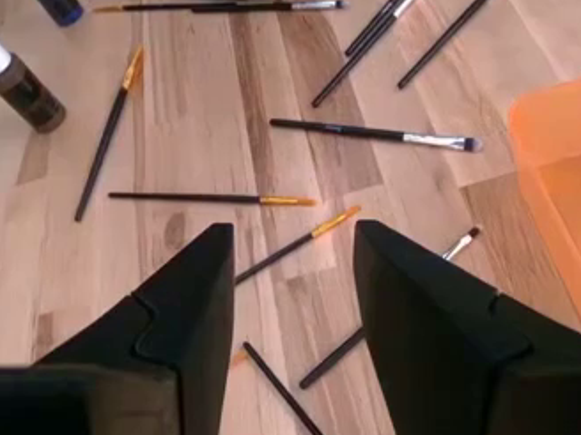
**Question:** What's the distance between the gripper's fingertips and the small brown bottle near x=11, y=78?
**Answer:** 41.8 centimeters

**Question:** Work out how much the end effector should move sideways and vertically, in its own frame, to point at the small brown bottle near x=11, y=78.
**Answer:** left by 20.5 centimeters, down by 5.9 centimeters

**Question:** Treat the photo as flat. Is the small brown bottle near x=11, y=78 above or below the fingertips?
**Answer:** above

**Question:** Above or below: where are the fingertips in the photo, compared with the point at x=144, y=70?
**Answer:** below

